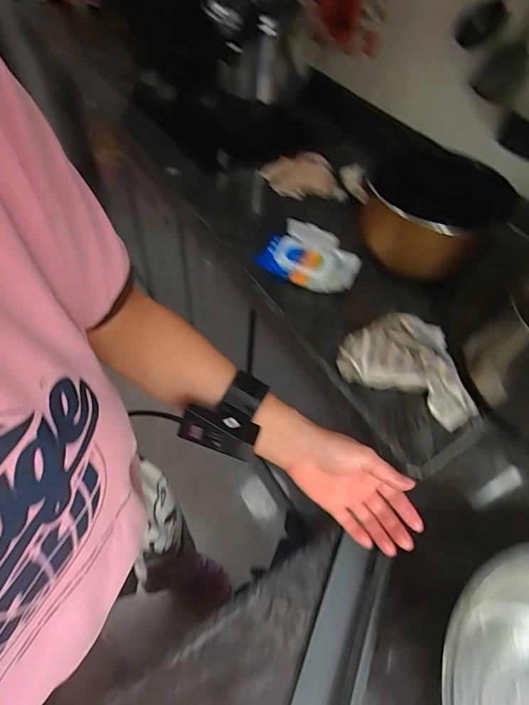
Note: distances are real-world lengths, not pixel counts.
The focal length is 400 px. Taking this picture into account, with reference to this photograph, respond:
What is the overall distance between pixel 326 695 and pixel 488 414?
16.18 inches

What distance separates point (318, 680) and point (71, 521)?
1.393 feet

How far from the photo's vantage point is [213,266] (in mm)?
871

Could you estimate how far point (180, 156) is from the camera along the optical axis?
110.2 cm

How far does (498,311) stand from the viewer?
0.647 m

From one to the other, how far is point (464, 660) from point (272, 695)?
0.195 meters

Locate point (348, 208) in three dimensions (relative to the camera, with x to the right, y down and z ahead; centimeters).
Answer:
(18.8, -32.1, 90.2)

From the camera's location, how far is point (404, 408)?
1.918 feet

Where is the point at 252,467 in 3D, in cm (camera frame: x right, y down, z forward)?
(-3.6, 35.6, 124.9)

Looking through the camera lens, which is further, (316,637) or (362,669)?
(316,637)

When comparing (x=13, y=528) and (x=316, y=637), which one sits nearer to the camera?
(x=13, y=528)

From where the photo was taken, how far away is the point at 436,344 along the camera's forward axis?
636mm

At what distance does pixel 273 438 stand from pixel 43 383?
0.770 ft

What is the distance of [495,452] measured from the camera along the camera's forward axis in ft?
1.840

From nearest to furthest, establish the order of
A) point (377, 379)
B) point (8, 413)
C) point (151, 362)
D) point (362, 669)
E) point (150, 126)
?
point (8, 413)
point (151, 362)
point (362, 669)
point (377, 379)
point (150, 126)

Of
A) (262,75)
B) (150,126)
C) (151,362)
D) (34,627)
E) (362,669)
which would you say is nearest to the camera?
(34,627)

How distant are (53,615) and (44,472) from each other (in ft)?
0.317

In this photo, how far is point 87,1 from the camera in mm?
1445

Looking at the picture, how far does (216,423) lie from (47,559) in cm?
16.6

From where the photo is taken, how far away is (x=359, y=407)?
23.12 inches

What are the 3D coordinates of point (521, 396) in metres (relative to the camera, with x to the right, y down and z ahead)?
(0.378, 0.064, 0.596)

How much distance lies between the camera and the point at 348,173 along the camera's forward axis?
0.874 m

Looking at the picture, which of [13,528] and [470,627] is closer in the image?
[13,528]
